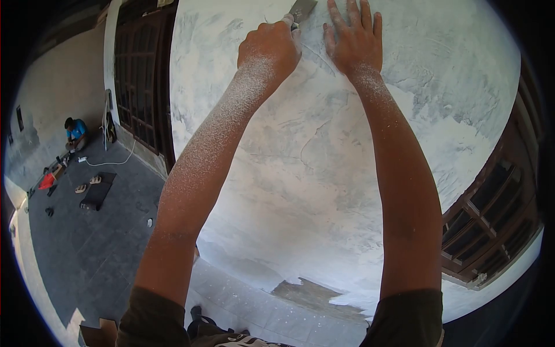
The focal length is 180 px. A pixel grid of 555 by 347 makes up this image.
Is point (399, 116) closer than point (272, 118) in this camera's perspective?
Yes

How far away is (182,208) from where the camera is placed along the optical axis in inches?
7.66

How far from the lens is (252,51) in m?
0.17

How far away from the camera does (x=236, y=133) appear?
0.19 m

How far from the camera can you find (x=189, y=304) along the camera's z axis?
1.07 metres

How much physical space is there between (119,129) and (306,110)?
3254mm

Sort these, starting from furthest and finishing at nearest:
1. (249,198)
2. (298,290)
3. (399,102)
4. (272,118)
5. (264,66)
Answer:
(298,290)
(249,198)
(272,118)
(399,102)
(264,66)

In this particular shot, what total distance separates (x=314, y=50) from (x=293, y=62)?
129 millimetres

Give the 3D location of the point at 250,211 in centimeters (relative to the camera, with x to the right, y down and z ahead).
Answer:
(-9.8, 12.2, 63.6)

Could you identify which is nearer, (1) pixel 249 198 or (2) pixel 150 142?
(1) pixel 249 198

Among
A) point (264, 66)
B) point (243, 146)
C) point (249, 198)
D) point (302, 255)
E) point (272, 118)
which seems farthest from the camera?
point (302, 255)

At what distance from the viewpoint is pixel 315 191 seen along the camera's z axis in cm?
46.3

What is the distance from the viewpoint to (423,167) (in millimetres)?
146

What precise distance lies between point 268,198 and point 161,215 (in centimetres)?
37.9

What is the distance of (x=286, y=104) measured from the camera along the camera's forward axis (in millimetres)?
356

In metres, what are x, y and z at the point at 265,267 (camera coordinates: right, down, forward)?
(-0.064, 0.514, 0.928)

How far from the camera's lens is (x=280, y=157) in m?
0.44

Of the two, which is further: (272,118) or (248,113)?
(272,118)

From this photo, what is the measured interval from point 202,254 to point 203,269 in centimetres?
15.7

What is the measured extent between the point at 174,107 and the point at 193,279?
141.1 cm

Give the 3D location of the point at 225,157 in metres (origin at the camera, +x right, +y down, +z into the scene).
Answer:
(-0.061, -0.024, 0.203)

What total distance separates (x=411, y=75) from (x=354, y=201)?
13.18 inches

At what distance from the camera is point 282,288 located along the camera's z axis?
107.4 centimetres
